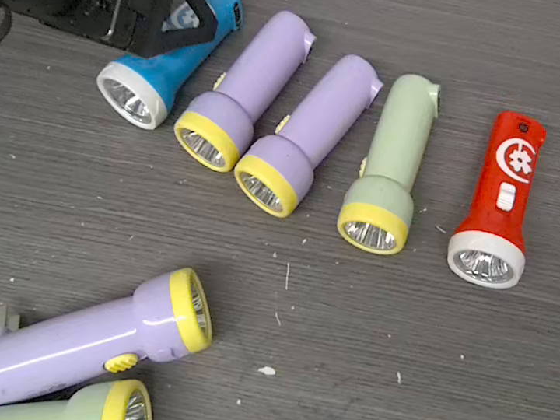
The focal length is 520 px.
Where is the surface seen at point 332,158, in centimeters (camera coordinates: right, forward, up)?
(4.0, 37.2, 3.5)

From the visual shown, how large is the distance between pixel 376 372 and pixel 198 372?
0.107m

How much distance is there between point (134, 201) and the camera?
376 mm

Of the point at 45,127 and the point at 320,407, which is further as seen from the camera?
the point at 45,127

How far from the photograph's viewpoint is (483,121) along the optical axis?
0.372 m

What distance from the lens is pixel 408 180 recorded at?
12.99 inches

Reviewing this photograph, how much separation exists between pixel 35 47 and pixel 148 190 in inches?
5.85

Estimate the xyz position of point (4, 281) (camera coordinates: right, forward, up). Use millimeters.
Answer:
(-167, 365, -40)

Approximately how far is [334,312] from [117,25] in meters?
0.200

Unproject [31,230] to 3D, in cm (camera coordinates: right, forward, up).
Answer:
(-15.7, 37.6, -1.1)

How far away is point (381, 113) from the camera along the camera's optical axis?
38.1 centimetres

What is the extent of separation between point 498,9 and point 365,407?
1.034ft

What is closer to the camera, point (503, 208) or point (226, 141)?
point (503, 208)

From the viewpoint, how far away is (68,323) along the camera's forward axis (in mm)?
313

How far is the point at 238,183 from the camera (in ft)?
1.226

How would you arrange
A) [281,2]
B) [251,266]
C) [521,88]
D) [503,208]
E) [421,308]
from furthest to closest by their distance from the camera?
[281,2], [521,88], [251,266], [421,308], [503,208]

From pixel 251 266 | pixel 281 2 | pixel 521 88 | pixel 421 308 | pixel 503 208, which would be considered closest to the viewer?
pixel 503 208

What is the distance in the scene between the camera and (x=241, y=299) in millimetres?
344

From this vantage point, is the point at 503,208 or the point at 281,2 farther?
the point at 281,2

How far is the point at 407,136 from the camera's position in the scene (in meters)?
0.335

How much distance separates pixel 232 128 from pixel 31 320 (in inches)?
6.41

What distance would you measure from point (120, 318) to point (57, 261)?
0.083 metres

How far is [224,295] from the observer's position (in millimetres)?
346
